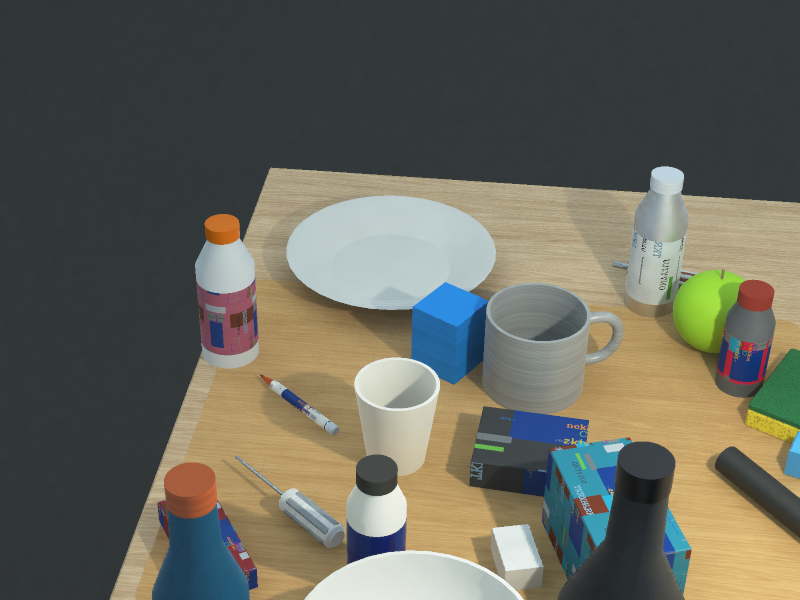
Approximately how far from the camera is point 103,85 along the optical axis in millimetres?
3106

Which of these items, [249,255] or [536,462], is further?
[249,255]

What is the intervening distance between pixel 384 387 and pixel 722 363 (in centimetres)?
31.1

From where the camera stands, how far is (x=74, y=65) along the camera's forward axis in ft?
10.455

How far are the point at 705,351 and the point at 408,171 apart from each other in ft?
5.148

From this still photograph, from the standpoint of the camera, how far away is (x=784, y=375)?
124.0 cm

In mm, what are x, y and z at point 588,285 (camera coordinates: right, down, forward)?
(188, -14, 1397)

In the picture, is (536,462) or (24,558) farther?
(24,558)

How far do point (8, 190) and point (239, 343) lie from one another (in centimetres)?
160.9

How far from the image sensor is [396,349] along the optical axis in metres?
1.305

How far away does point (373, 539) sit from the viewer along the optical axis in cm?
100.9

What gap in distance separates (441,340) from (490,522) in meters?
0.193

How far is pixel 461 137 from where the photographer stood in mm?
2932

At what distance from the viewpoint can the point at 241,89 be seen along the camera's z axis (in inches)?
122.03

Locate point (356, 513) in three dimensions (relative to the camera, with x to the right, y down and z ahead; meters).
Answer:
(-0.031, 0.154, 1.005)

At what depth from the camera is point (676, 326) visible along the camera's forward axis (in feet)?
4.265

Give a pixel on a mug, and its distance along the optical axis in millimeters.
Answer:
(540, 363), 1197 millimeters

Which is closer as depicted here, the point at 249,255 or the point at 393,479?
the point at 393,479
